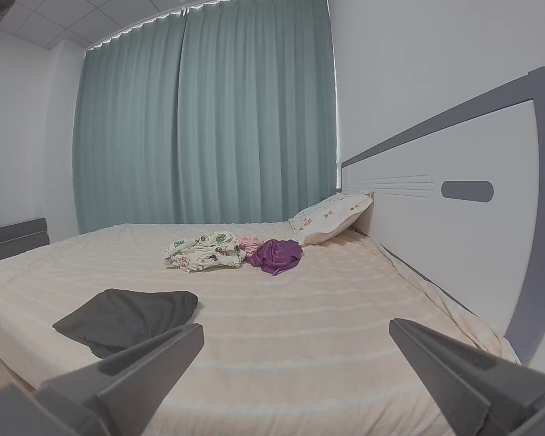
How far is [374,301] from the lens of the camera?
42.7 cm

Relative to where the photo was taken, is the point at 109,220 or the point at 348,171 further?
the point at 109,220

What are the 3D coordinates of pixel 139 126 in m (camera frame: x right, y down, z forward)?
(-1.464, -1.002, 1.932)

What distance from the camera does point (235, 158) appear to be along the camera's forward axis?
1.910 metres

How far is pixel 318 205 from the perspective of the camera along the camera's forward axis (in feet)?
4.538

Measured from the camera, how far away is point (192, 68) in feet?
5.888

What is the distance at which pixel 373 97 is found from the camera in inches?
32.30

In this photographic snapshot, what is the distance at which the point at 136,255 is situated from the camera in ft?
2.797

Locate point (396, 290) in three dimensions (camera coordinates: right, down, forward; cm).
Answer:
(32.0, 19.0, 45.6)

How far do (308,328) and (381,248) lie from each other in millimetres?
530

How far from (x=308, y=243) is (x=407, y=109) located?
0.663 m

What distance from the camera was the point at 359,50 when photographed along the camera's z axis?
36.79 inches

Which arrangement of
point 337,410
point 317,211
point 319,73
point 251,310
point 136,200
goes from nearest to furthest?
point 337,410
point 251,310
point 317,211
point 319,73
point 136,200

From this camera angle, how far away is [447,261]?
36.6 cm

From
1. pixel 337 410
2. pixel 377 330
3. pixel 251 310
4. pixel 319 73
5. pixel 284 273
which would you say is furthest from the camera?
pixel 319 73

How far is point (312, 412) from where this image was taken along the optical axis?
192 mm

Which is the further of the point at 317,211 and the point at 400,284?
the point at 317,211

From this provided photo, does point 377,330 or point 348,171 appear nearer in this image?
point 377,330

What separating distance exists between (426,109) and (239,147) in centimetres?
167.4

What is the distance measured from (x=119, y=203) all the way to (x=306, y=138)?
219.0 centimetres

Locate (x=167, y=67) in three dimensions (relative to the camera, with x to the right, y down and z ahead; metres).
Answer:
(-1.166, -1.621, 1.805)

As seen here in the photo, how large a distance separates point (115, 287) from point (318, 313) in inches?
24.21

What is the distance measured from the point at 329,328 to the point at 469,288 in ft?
0.990
